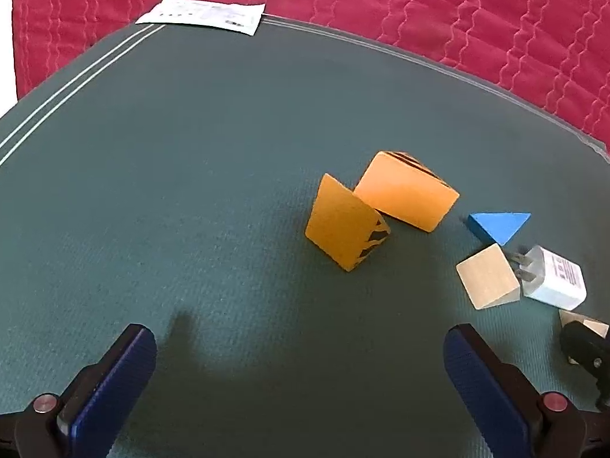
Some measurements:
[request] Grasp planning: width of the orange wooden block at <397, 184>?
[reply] 33 mm.
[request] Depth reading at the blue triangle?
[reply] 182 mm.
